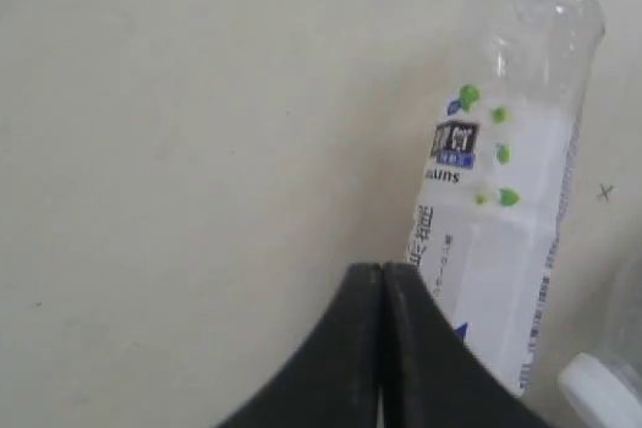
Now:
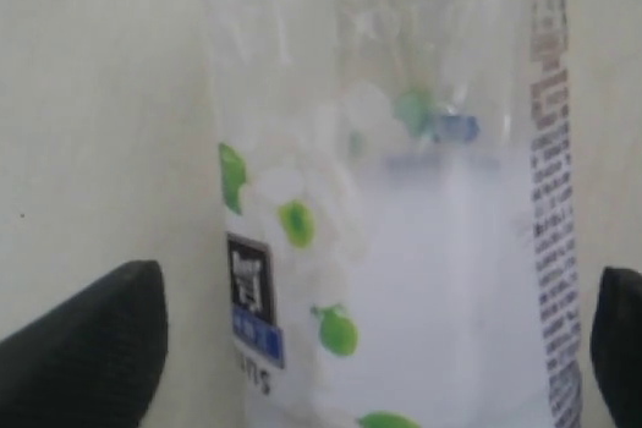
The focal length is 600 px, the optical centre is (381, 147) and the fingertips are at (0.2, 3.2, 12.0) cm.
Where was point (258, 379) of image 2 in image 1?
[451, 178]
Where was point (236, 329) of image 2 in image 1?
[442, 160]
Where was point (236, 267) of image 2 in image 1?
[455, 133]
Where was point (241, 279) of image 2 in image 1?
[455, 138]
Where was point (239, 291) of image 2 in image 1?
[452, 143]
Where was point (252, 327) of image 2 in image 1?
[455, 156]
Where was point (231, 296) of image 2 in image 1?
[444, 147]
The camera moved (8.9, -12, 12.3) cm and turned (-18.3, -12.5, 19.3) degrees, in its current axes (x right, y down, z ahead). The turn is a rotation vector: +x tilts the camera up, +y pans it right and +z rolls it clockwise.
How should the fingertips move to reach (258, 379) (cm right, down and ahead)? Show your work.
Same point in image 1: (451, 178)
Lens distortion: small
Corrected for the turn = (451, 178) rotated by (18.3, 12.5, -19.3) degrees = (567, -70)
Parallax in y = -70 − 379 = -449 px
Pixels from centre = -70 − 147 = -217 px
Depth = (focal length × move down − pixels from centre × move ahead) ÷ parallax = (600 × (-12) − (-217) × 12.3) ÷ (-449) = (-7200 − (-2669.1)) ÷ (-449) = -4530.9 ÷ (-449) = 10.1 cm
Right of the camera = (x − centre x) × depth ÷ focal length = (258 − 381) × 10.1 ÷ 600 = -2.1 cm
Down from the camera = (y − centre y) × depth ÷ focal length = (379 − 147) × 10.1 ÷ 600 = 3.9 cm
Offset = (right, down, depth) − fingertips = (-2.1, 3.9, 10.1) − (0.2, 3.2, 12.0) = (-2.3, 0.7, -1.9) cm
Between the fingers? maybe
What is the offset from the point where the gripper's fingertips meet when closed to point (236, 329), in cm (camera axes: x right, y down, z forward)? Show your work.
Same point in image 1: (442, 160)
Lens distortion: small
Corrected for the turn = (442, 160) rotated by (18.3, 12.5, -19.3) degrees = (551, -86)
Parallax in y = -86 − 329 = -415 px
Pixels from centre = -86 − 147 = -233 px
Depth = (focal length × move down − pixels from centre × move ahead) ÷ parallax = (600 × (-12) − (-233) × 12.3) ÷ (-415) = (-7200 − (-2865.9)) ÷ (-415) = -4334.1 ÷ (-415) = 10.4 cm
Right of the camera = (x − centre x) × depth ÷ focal length = (236 − 381) × 10.4 ÷ 600 = -2.5 cm
Down from the camera = (y − centre y) × depth ÷ focal length = (329 − 147) × 10.4 ÷ 600 = 3.2 cm
Offset = (right, down, depth) − fingertips = (-2.5, 3.2, 10.4) − (0.2, 3.2, 12.0) = (-2.7, 0.0, -1.6) cm
Between the fingers? maybe
